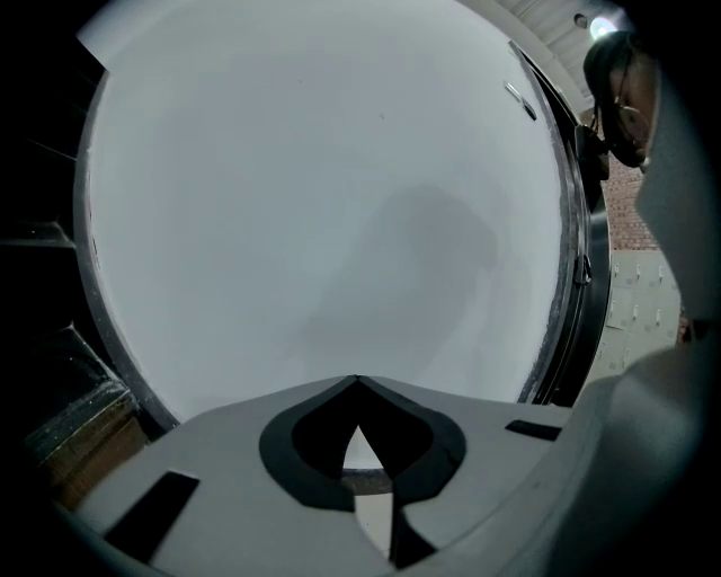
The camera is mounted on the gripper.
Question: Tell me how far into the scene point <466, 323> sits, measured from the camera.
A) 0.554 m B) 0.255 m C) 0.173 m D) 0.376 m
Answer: B

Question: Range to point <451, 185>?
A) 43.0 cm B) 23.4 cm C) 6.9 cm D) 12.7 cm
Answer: B

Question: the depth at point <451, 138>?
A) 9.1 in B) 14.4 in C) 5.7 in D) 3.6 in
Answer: A

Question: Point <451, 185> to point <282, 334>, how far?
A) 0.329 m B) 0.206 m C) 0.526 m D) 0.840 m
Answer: A

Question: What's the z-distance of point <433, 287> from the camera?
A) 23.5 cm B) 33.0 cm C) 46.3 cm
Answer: A

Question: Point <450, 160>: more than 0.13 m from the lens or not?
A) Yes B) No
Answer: A

